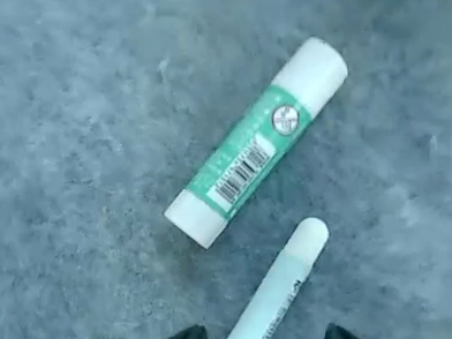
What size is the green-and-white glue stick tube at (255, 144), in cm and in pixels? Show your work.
Actual size ≈ 8.5 cm
Opposite edges: (184, 232), (333, 49)
Size in pixels = √((333 − 184)² + (232 − 49)²) = 236 px
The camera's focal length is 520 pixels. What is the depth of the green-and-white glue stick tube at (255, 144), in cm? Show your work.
Depth = focal length × actual size ÷ size in pixels = 520 × 8.5 ÷ 236 = 18.7 cm
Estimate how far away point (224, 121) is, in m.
0.205
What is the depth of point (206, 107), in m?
0.208
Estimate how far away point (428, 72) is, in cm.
19.4
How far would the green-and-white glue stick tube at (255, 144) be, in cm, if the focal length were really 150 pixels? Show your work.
Depth = focal length × actual size ÷ size in pixels = 150 × 8.5 ÷ 236 = 5.4 cm
